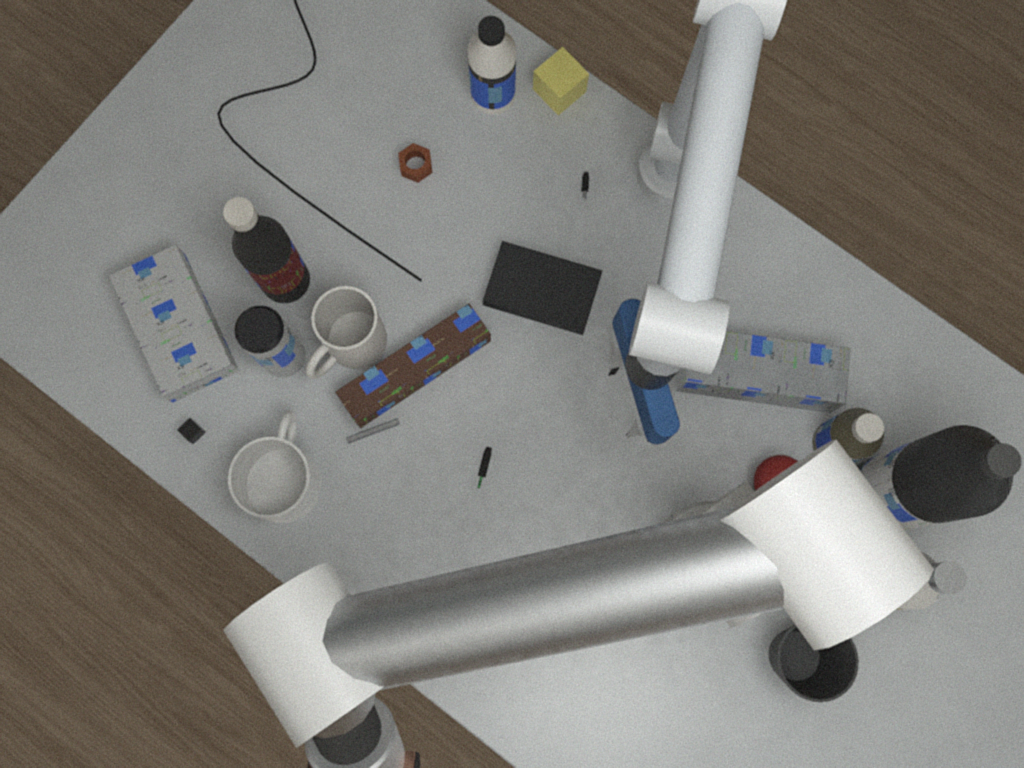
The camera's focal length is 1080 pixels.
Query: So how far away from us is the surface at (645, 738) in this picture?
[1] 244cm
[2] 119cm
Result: [2]
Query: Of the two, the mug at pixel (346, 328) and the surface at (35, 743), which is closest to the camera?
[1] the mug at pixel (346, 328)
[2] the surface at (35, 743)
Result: [1]
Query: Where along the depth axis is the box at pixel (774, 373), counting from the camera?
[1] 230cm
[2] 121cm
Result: [2]
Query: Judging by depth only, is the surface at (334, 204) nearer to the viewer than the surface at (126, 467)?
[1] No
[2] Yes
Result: [2]
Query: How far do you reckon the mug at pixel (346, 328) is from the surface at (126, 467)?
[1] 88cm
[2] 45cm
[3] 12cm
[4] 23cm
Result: [1]
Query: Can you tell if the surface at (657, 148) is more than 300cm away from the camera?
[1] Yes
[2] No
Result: [2]
